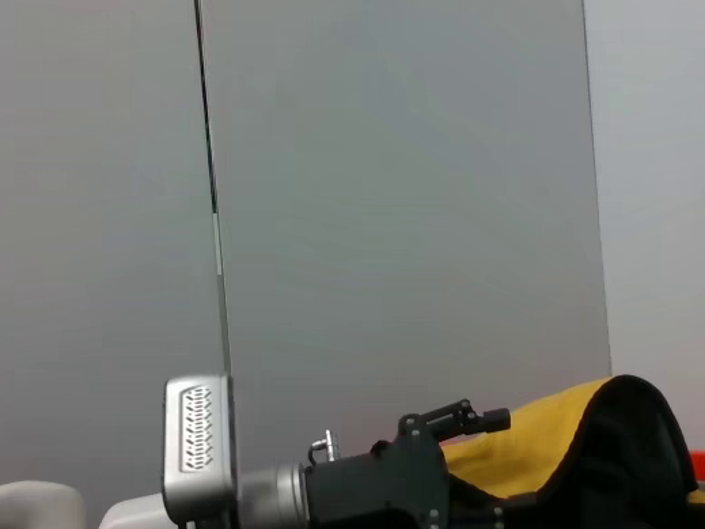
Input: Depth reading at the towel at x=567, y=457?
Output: approximately 0.521 metres
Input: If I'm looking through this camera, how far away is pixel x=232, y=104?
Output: approximately 0.803 metres
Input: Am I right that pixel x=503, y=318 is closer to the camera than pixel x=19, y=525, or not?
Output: no
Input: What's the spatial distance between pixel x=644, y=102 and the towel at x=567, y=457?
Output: approximately 0.453 metres
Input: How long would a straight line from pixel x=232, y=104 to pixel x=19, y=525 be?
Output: approximately 0.433 metres
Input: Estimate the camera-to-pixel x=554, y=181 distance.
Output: approximately 0.897 metres
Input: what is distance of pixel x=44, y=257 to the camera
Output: approximately 0.757 metres
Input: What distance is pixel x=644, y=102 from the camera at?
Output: approximately 0.833 metres
